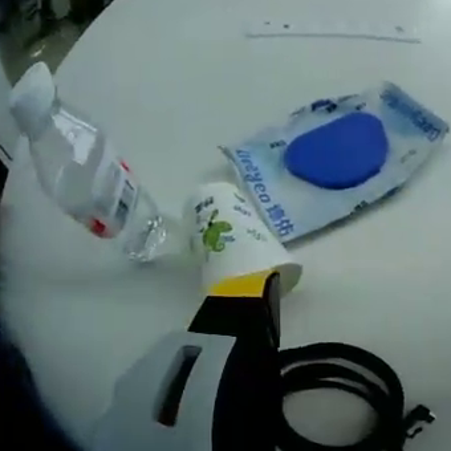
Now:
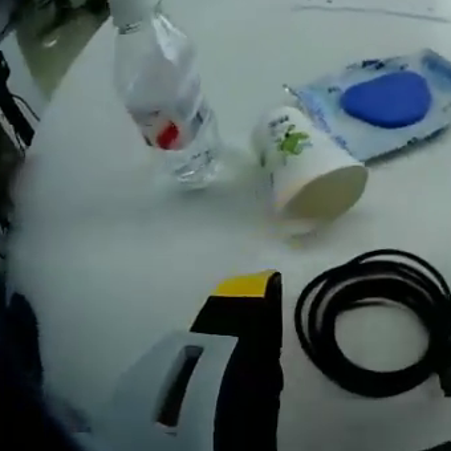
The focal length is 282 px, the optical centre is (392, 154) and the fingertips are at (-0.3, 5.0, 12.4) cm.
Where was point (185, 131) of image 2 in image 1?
[111, 224]
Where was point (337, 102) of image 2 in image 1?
[281, 160]
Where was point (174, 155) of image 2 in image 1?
[110, 241]
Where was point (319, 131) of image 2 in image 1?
[248, 212]
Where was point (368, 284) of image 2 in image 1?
[317, 367]
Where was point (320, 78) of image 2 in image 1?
[261, 132]
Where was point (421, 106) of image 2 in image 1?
[376, 158]
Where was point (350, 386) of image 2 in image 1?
out of view
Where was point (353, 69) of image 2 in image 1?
[300, 115]
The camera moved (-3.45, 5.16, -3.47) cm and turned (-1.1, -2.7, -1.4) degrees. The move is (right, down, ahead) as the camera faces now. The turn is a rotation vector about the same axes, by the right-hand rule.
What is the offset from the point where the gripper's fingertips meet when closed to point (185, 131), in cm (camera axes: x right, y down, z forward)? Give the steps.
Match in image 1: (111, 224)
Lens distortion: too large to triangulate
Depth by eye: about 14.6 cm
Right of the camera: about -13.5 cm
Down from the camera: about -1.5 cm
From the fingertips = (right, down, depth) - fingertips = (-13.5, -1.5, 14.6) - (-0.3, 5.0, 12.4) = (-13.2, -6.5, 2.2) cm
Between the fingers? no
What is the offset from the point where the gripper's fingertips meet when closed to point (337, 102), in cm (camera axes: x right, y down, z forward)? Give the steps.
Match in image 1: (281, 160)
Lens distortion: small
Corrected for the turn = (281, 160) rotated by (1.1, 2.7, 1.4) degrees = (296, 152)
Parallax in y = 152 - 102 = 50 px
Pixels from centre = 152 - 154 = -2 px
Depth = (focal length * move down - pixels from centre * move ahead) / parallax = (282 * 5.16 - (-2) * (-3.47)) / 50 = (1455.12 - 6.94) / 50 = 1448.18 / 50 = 29.0 cm
Right of the camera: about -5.8 cm
Down from the camera: about -5.5 cm
From the fingertips = (right, down, depth) - fingertips = (-5.8, -5.5, 29.0) - (-0.3, 5.0, 12.4) = (-5.5, -10.5, 16.6) cm
Between the fingers? no
